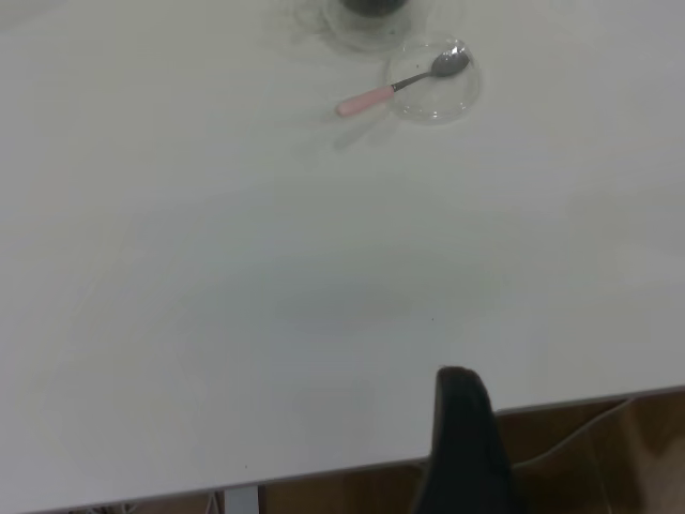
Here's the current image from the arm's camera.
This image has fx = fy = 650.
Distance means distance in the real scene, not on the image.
The distance of the spot at pixel [349, 105] from the spot at pixel [67, 90] is about 25.6 centimeters.
A straight line from the spot at pixel [378, 268] to the spot at pixel [417, 180] would be 8.7 centimeters long.
Between the spot at pixel [349, 105] and the spot at pixel [402, 327], the one more in the foreground is the spot at pixel [402, 327].
Of the spot at pixel [67, 90] and the spot at pixel [378, 268], the camera is farther from the spot at pixel [67, 90].
The distance from the spot at pixel [402, 327] to the spot at pixel [402, 92] is 22.0 centimeters.
